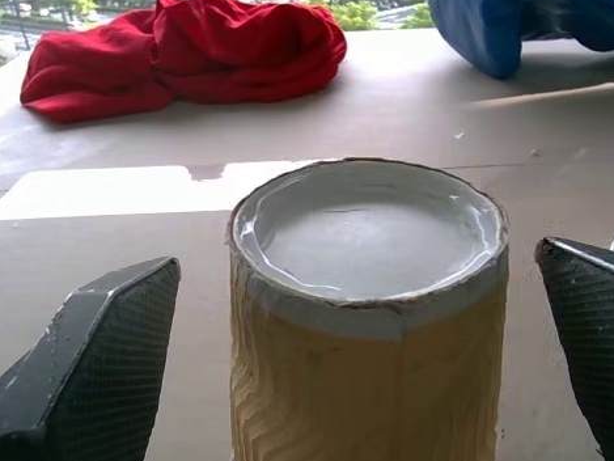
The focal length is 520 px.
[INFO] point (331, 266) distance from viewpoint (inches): 3.4
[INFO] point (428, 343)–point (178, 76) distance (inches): 14.4
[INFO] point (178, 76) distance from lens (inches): 15.7
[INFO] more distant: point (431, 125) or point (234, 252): point (431, 125)
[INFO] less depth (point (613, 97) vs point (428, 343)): point (428, 343)
